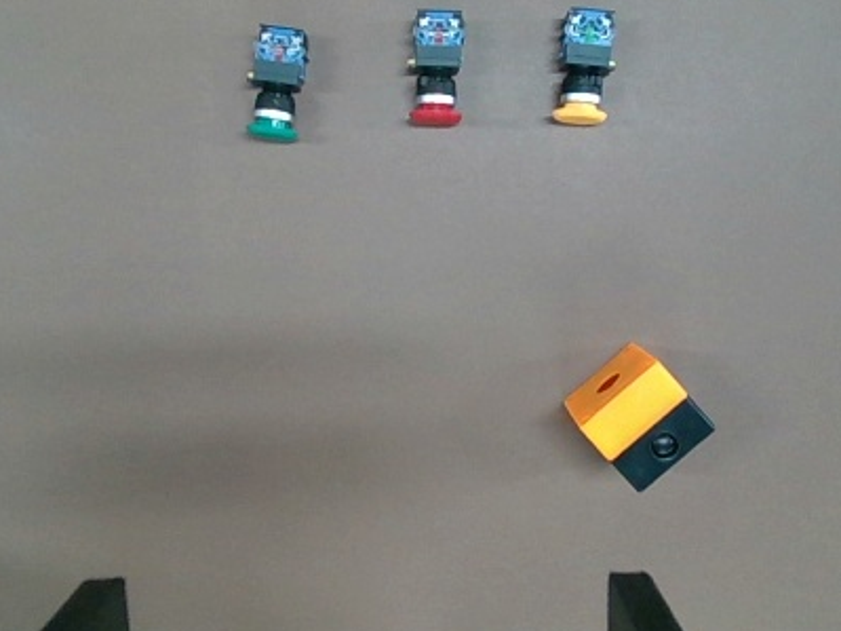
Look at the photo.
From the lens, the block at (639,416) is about 22.1 inches away.
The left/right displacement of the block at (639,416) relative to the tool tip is 6.5 inches to the right.
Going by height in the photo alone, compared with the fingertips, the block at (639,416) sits higher.
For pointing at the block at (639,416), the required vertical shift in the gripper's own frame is down.
